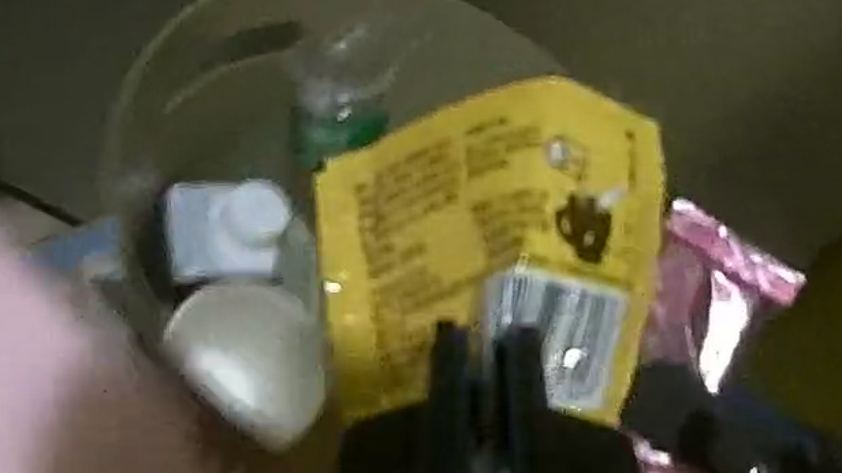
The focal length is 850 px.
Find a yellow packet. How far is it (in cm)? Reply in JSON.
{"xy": [518, 203], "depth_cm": 13.1}
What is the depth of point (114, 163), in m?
0.25
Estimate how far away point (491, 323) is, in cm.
12.6
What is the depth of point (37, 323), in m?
0.17
